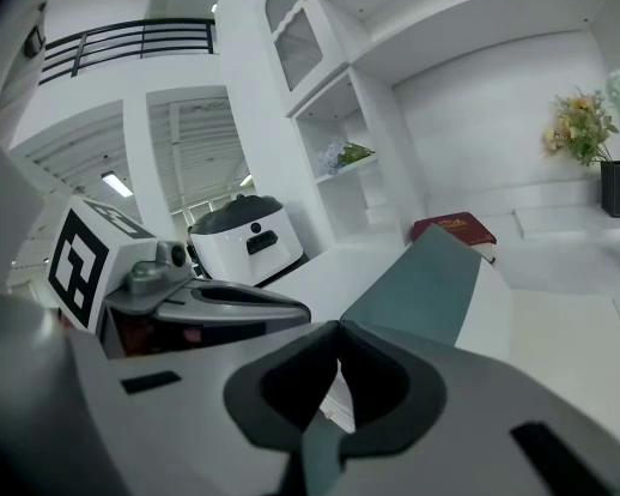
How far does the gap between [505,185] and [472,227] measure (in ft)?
0.88

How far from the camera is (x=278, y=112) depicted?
3.207ft

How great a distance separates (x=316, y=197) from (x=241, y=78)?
1.49 metres

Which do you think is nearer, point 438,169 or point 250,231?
point 438,169

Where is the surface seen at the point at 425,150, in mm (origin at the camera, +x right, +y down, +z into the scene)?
(381, -329, 477)

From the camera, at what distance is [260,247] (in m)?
0.91

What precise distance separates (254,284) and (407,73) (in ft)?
3.44

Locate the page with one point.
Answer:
[552, 346]

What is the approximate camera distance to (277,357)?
0.234 ft

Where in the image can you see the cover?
(415, 284)

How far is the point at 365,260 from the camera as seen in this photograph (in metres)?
0.47

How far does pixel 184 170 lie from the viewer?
3466 millimetres

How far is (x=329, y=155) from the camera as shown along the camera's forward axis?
18.35 inches

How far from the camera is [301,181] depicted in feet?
3.59

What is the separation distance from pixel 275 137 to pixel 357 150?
0.86 metres

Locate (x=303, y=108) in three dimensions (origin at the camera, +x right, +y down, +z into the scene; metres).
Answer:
(-0.036, -0.453, 0.498)

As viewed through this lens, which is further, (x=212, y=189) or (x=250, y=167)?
(x=212, y=189)

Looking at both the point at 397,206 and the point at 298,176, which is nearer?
the point at 397,206

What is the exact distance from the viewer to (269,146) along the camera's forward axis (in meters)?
1.21
